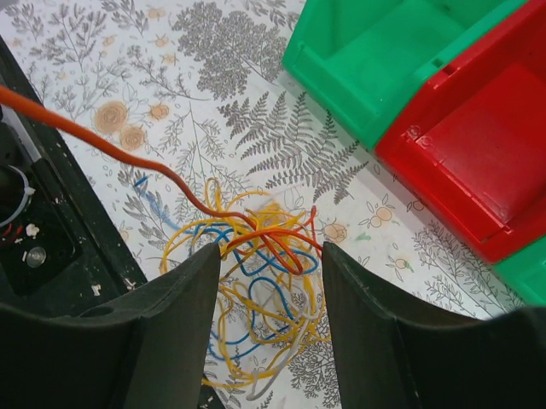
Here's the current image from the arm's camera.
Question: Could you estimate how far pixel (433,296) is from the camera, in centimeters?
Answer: That's 25.8 cm.

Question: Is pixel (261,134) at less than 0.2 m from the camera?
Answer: No

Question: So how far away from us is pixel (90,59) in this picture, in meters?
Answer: Around 0.388 m.

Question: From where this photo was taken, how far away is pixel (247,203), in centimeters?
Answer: The depth is 30.4 cm.

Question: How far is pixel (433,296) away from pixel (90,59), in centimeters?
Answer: Around 43.7 cm, point to point.

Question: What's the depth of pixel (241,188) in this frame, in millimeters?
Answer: Maybe 309 mm.

